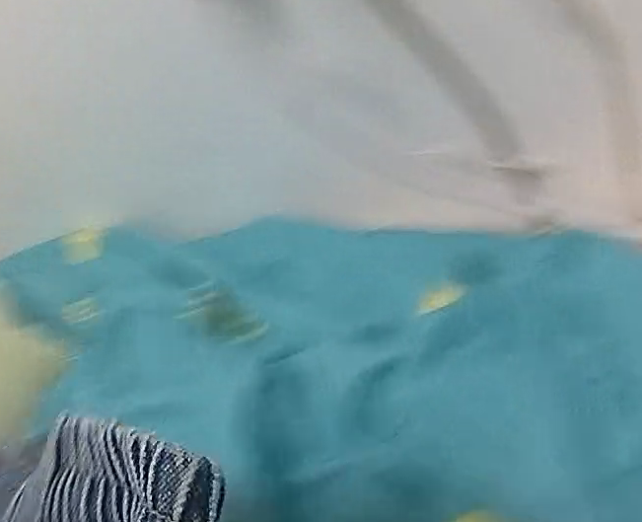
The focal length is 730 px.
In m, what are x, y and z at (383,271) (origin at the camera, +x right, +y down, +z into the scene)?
(0.031, 0.005, 0.371)

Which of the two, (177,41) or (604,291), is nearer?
(604,291)

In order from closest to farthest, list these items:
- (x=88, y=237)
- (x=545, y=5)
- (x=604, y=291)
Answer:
(x=604, y=291) → (x=545, y=5) → (x=88, y=237)

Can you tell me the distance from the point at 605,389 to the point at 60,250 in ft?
2.065

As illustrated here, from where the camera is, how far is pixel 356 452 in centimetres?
30.2

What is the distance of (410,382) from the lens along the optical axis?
11.55 inches

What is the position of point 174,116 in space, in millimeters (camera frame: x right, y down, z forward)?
(-103, -106, 522)

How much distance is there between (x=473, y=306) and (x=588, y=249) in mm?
55

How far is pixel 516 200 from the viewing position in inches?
16.64

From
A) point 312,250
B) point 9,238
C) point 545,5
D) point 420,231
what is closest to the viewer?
point 545,5

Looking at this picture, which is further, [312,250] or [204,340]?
[312,250]

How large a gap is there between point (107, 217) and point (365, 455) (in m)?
0.490

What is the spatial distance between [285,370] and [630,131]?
211 millimetres

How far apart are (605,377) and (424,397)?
0.238 feet

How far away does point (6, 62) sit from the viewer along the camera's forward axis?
1.827 feet

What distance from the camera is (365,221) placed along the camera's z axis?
1.673 feet

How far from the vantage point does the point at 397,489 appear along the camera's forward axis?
26.6 centimetres

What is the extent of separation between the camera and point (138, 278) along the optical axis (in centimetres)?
56.3

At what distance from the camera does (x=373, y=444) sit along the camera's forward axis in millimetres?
292

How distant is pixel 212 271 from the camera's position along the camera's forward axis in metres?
0.485

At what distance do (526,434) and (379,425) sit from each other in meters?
0.064

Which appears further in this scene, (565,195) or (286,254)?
(286,254)

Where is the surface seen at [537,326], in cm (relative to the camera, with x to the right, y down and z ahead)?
(8.8, 2.4, 28.7)
